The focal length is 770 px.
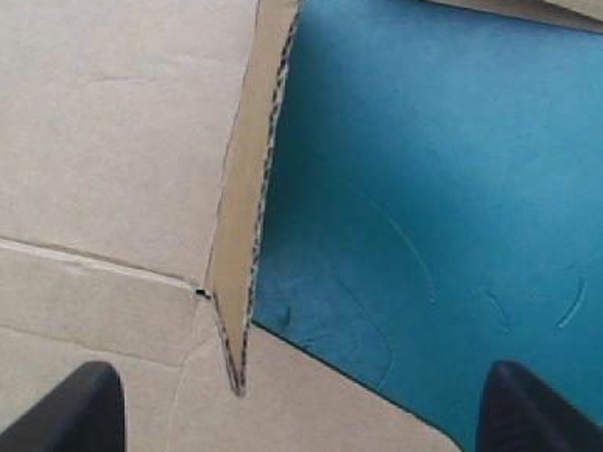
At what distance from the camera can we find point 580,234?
0.758 feet

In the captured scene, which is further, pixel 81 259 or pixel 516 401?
pixel 81 259

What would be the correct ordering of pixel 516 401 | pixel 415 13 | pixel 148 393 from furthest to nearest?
pixel 148 393 > pixel 415 13 > pixel 516 401

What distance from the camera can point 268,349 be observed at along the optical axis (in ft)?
0.801

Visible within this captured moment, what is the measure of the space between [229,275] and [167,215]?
0.186 feet

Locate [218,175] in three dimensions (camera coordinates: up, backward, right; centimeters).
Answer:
(1.6, -23.5, -2.5)

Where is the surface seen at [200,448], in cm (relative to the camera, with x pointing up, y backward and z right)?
(-7.2, -25.2, -3.3)

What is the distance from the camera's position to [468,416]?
0.799 feet

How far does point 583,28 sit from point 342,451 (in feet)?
0.482

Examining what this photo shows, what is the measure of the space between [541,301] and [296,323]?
0.245 ft

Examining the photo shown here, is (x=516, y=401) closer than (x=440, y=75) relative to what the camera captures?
Yes

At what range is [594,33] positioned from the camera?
22.1 centimetres

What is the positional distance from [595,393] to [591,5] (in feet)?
0.379

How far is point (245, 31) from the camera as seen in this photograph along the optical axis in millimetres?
227

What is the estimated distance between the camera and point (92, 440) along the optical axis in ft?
0.344

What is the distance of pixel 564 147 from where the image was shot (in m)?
0.227

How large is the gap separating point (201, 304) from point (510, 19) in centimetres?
12.6

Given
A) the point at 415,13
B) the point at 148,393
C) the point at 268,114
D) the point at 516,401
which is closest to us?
the point at 516,401

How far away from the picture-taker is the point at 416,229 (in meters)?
0.235

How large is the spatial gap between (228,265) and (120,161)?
6.3 cm

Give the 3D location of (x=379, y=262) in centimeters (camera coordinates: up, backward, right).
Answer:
(-1.1, -23.7, 2.4)

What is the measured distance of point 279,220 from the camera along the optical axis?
0.779 feet
